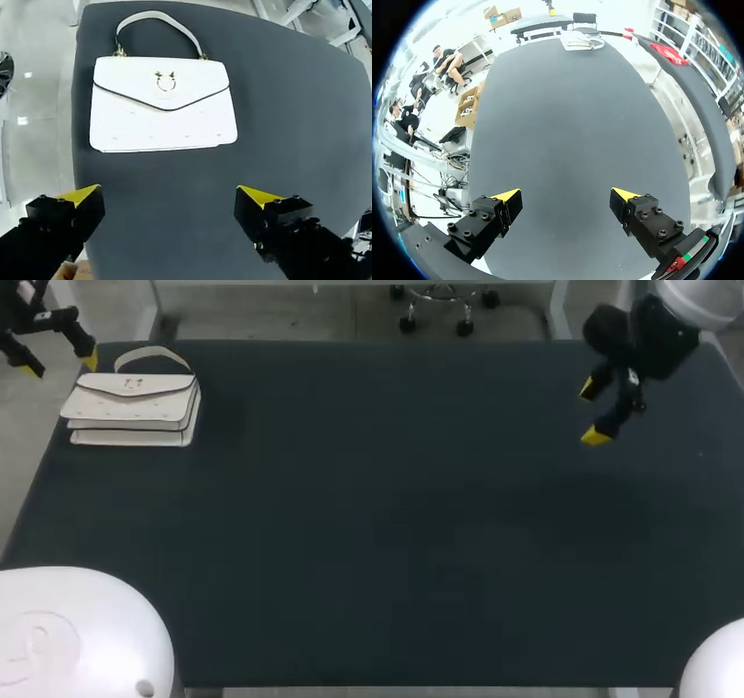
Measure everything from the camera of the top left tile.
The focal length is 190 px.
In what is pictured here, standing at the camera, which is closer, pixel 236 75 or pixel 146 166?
pixel 146 166

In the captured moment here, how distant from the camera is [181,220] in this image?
0.305m

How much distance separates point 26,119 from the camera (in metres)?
0.849

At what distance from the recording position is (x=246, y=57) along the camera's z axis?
0.364 meters

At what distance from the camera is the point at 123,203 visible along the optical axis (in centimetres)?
28.0

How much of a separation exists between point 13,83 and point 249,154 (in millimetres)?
1343

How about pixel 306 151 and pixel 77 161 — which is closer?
pixel 77 161

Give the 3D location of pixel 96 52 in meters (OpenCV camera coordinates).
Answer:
(-0.152, -0.146, 0.279)

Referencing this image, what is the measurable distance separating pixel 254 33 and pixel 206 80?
9.42 inches

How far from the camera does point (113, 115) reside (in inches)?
8.81

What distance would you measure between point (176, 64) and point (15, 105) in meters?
1.171

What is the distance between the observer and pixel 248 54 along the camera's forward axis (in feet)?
1.204

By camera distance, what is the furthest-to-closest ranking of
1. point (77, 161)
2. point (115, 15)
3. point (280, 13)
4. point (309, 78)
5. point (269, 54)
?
1. point (280, 13)
2. point (309, 78)
3. point (269, 54)
4. point (115, 15)
5. point (77, 161)

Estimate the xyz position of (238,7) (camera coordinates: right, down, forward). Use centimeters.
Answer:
(47.5, -109.9, 131.4)

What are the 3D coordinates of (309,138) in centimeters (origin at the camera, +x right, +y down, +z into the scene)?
(30.2, 0.5, 40.5)

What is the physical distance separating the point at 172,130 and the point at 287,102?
29.2cm

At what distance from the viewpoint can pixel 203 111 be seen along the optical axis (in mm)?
260

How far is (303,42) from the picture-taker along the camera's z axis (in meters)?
0.437

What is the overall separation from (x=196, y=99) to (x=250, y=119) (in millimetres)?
151

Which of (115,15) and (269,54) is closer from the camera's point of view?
(115,15)

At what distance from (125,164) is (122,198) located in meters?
0.054

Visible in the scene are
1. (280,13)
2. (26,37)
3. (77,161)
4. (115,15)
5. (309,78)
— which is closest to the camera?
(77,161)

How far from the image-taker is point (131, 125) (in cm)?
23.0
